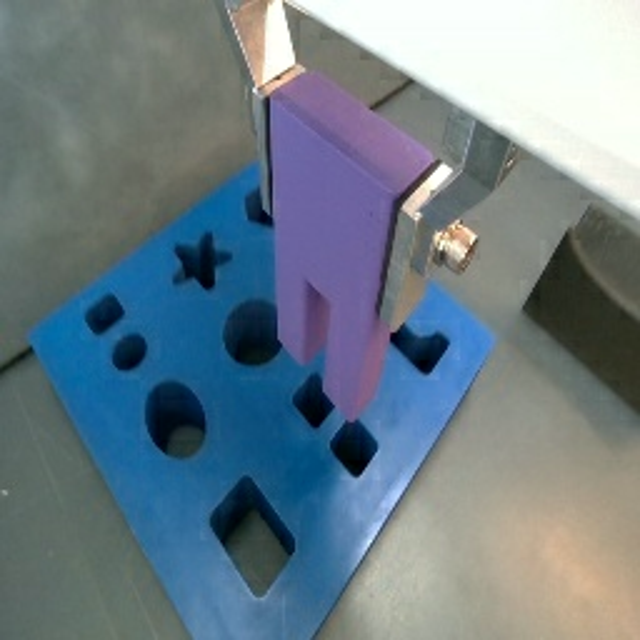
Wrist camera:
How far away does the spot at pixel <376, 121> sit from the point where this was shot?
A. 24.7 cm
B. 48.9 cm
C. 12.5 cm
C
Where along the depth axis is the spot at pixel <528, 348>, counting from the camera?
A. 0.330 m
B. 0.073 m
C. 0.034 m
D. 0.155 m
A
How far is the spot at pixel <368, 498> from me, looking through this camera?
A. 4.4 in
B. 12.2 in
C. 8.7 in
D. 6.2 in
C
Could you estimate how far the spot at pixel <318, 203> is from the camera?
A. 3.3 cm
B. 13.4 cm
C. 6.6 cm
B
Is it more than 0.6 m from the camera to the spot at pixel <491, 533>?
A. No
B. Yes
A
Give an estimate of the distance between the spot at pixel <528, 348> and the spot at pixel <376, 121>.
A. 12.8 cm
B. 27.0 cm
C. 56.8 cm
B
